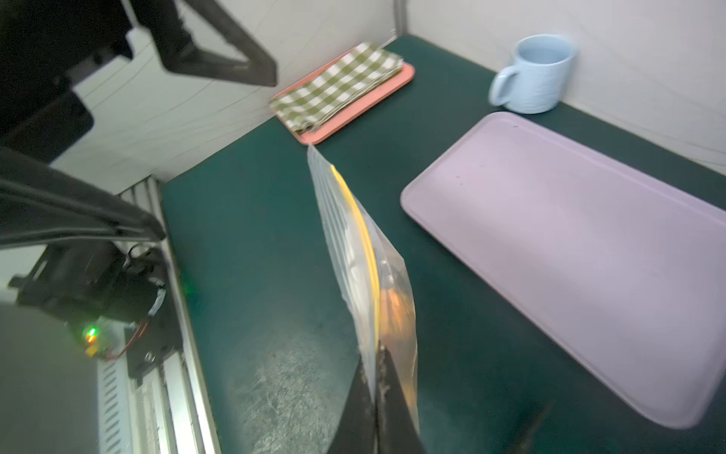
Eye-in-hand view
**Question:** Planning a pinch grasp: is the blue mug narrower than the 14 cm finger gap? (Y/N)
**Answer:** Y

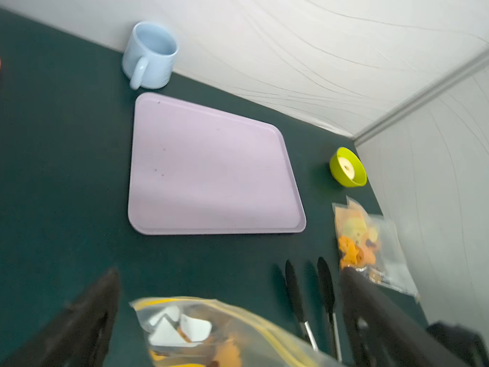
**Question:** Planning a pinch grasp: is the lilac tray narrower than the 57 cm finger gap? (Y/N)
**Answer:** Y

